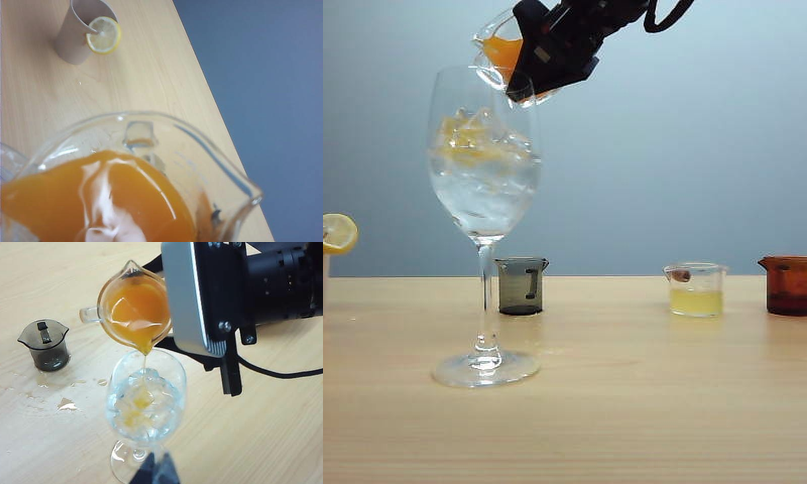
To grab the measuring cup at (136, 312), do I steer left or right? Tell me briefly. Left, no doubt.
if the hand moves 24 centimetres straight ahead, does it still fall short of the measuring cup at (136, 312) no
